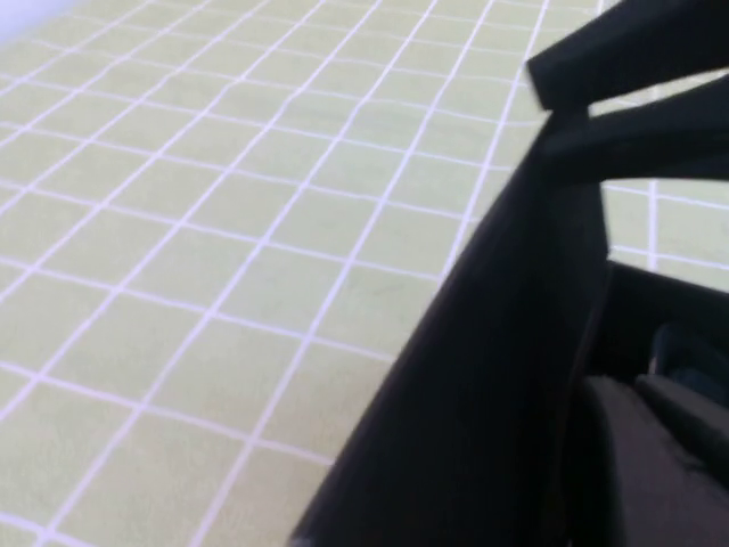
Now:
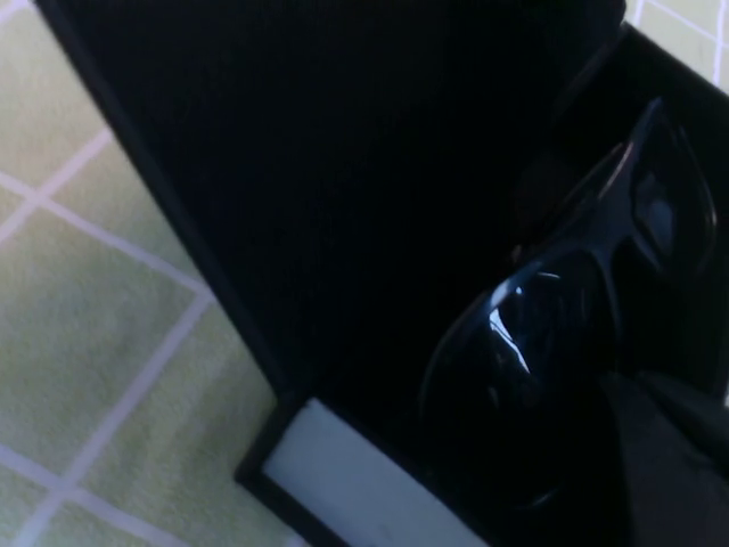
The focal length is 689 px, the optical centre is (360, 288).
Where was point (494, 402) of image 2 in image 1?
out of view
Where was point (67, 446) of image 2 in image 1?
out of view
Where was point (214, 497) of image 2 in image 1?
out of view
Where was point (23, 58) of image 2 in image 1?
[149, 461]
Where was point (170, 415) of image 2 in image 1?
out of view
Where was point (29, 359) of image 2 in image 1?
out of view
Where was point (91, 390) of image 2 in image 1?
out of view
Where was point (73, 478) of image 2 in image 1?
out of view
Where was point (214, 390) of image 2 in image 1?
out of view
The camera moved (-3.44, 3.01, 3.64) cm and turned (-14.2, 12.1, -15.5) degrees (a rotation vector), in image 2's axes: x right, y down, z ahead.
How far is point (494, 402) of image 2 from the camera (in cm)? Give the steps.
Match in image 1: out of view, so can't triangulate
Estimated depth ≈ 11.2 cm
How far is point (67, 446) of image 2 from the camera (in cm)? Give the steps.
Match in image 1: out of view, so can't triangulate
Estimated depth ≈ 11.9 cm
